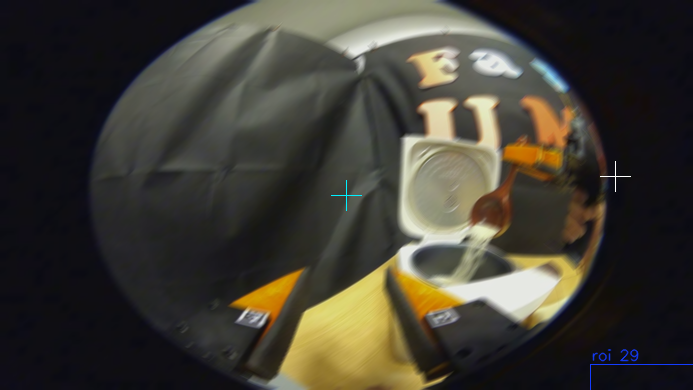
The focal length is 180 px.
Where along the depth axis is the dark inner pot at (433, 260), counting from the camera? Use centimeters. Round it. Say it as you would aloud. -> thirty-four centimetres
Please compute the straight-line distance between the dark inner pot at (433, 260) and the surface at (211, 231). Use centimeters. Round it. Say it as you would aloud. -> sixty-three centimetres
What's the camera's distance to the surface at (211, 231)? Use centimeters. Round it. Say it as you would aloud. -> forty-one centimetres
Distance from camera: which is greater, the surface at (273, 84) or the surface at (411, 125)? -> the surface at (411, 125)
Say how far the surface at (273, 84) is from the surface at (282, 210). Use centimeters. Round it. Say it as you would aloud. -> fifty-nine centimetres
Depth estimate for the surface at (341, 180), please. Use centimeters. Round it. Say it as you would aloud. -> seventy-eight centimetres
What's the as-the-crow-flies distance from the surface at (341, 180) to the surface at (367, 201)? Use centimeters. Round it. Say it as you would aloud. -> seventeen centimetres
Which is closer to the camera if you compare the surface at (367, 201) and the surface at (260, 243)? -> the surface at (260, 243)
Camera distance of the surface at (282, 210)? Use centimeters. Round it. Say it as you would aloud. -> fifty-nine centimetres
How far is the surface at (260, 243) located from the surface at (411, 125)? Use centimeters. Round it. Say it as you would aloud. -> ninety centimetres
